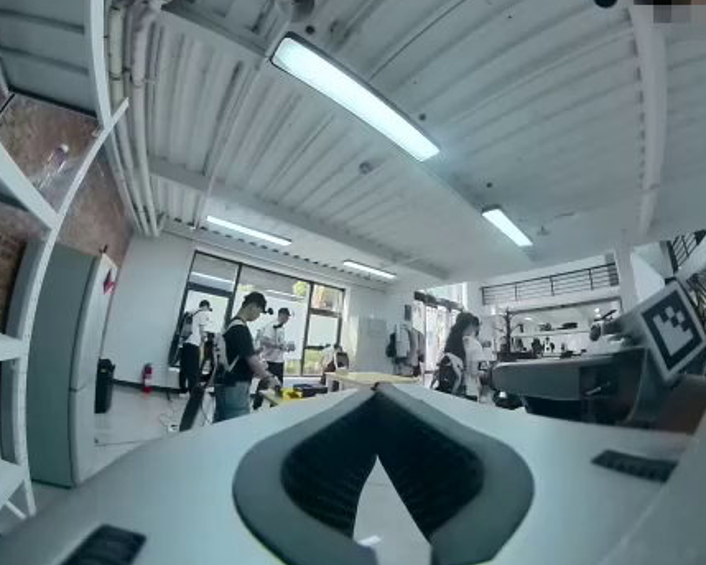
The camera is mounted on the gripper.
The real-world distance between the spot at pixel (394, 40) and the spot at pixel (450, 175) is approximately 4.5 ft.
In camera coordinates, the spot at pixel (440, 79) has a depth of 4.2 ft.
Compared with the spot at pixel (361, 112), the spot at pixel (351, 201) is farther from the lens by 5.6 ft.
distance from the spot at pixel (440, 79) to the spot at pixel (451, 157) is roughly 2.6 ft
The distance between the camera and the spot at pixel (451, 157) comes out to 6.5 ft.
